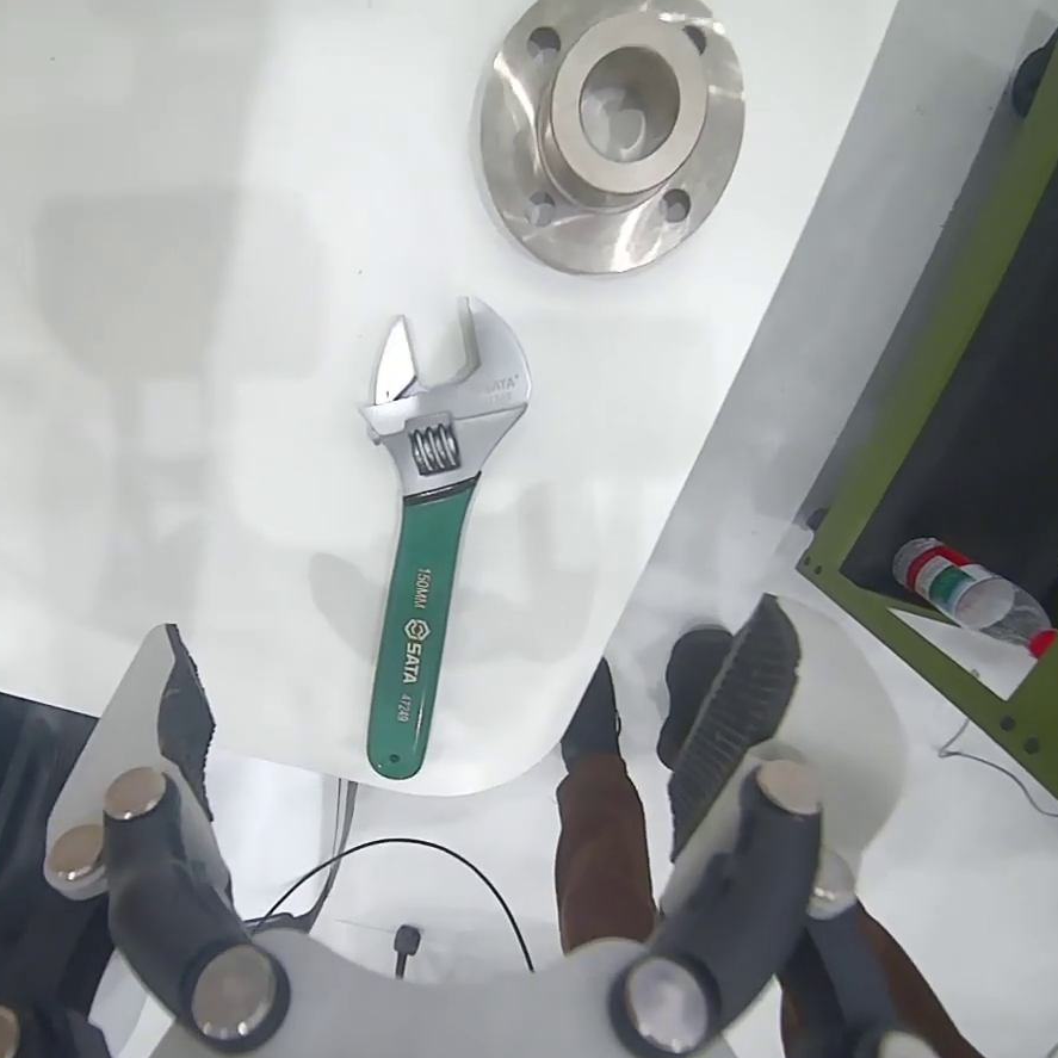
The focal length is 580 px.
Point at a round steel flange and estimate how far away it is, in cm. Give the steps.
Pixel: (612, 125)
Edge pixels: (481, 135), (741, 135)
Size in pixels = 741 - 481 = 260 px
True size ≈ 5.5 cm
Distance = focal length · true size / size in pixels = 580 · 5.5 / 260 = 12.3 cm
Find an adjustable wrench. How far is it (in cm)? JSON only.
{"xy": [431, 557], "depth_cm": 16.3}
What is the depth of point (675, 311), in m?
0.14
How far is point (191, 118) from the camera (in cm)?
12.4
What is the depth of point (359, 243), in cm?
13.5
